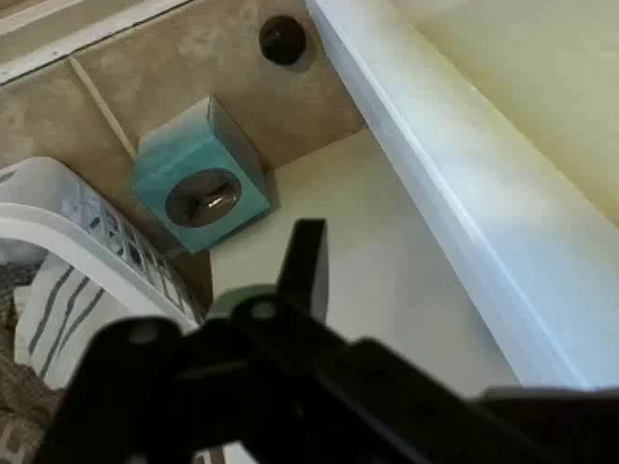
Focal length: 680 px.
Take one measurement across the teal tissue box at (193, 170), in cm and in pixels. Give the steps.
Actual size ≈ 15.7 cm
Endpoints: (165, 124), (233, 233)
Size in the image = √((233 - 165)² + (233 - 124)²) = 128 px
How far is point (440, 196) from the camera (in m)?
0.33
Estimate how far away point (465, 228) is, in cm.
29.3
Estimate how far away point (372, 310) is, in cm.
64.3
